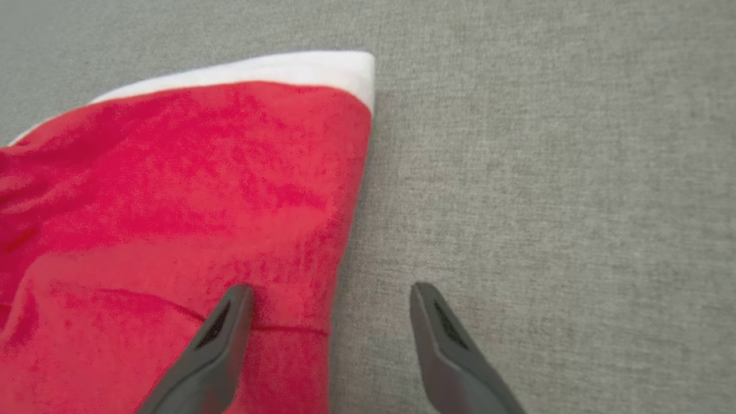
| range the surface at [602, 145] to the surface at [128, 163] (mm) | 160 |
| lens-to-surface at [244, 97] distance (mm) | 130 |
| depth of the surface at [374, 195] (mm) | 145 |
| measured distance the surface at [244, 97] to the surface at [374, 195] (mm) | 56 |
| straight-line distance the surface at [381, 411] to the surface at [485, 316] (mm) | 43 |
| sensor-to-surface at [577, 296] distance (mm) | 117 |
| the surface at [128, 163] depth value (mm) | 134 |
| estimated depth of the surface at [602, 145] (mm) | 135 |
